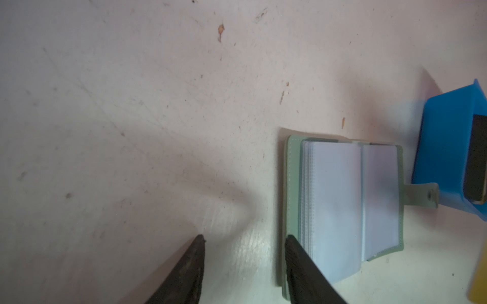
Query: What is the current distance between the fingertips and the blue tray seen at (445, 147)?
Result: That's about 9.7 inches.
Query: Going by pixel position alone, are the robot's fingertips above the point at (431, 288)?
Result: Yes.
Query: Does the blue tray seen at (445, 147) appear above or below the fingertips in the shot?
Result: In the shot, the blue tray seen at (445, 147) is above the fingertips.
